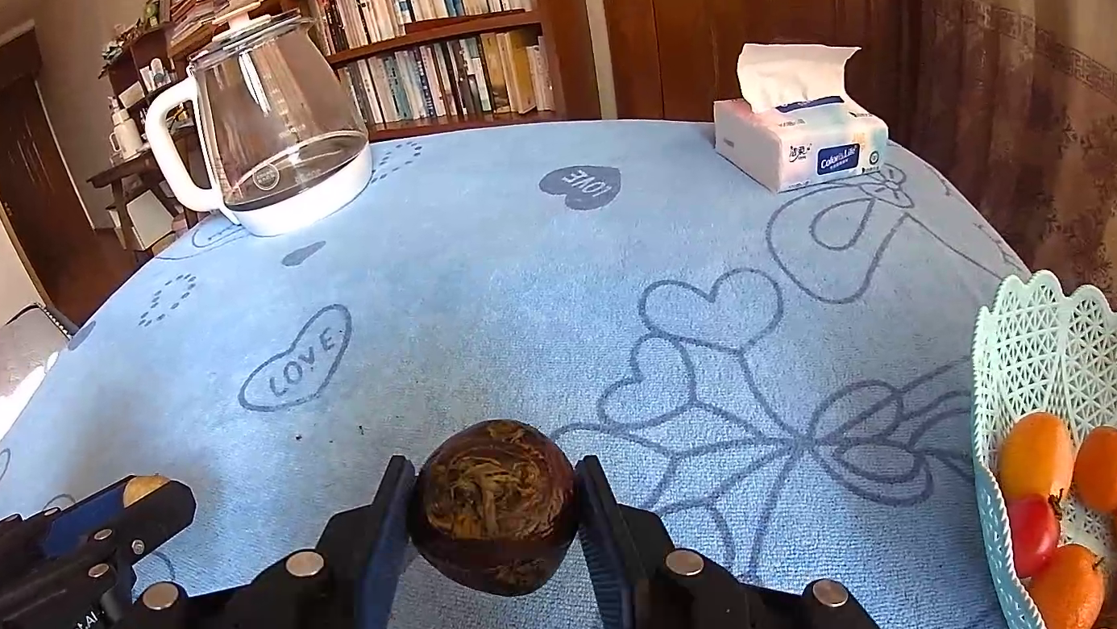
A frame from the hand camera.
The dark purple-brown round fruit located at (x=493, y=507) measures 4cm across.
Measured in 3D, the distance from the blue cloth located at (x=761, y=361) to the tissue box located at (x=824, y=139) is 21cm.
Out of the tissue box located at (x=824, y=139) and the blue cloth located at (x=761, y=361), closest to the camera is the blue cloth.
